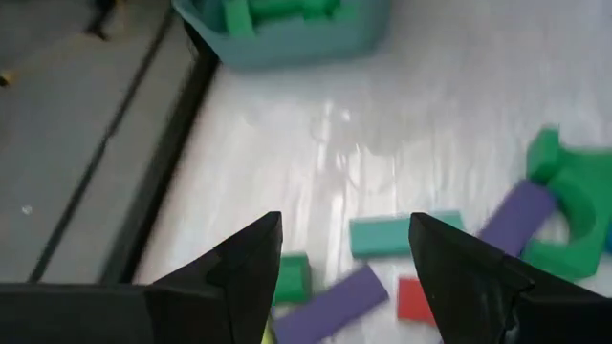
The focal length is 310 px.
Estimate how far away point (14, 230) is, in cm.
148.4
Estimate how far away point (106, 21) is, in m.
2.286
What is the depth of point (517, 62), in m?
0.270
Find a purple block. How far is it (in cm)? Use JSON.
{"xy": [528, 206], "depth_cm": 19.5}
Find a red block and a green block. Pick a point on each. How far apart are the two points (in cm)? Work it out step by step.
Red block: pixel (413, 306), depth ≈ 18.5 cm
Green block: pixel (294, 285), depth ≈ 19.8 cm
Difference in the image plane ≈ 7.3 cm
Depth difference = 19.8 - 18.5 = 1.3 cm
Straight-line distance = √(difference in the image plane² + depth difference²) = √(7.3² + 1.3²) = 7.4 cm
